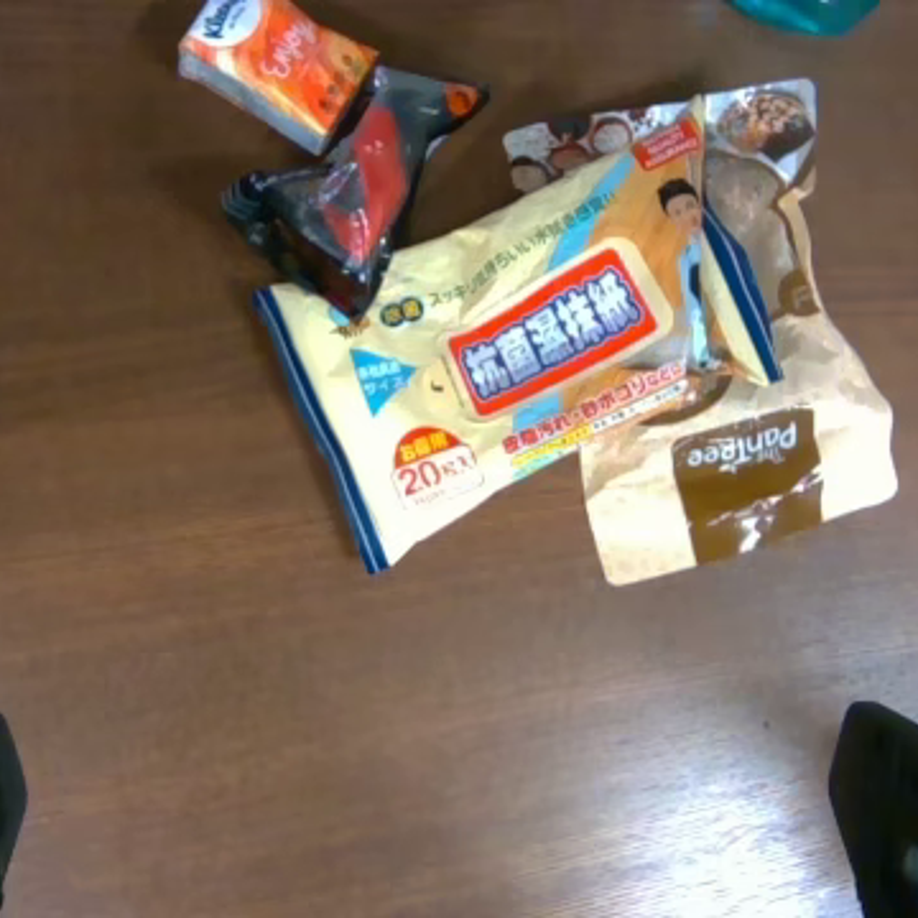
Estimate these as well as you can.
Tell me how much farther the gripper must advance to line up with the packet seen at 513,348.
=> 10.7 inches
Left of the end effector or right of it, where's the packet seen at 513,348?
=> right
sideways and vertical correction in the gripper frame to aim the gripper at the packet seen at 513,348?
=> 1.4 inches to the right / 1.7 inches down
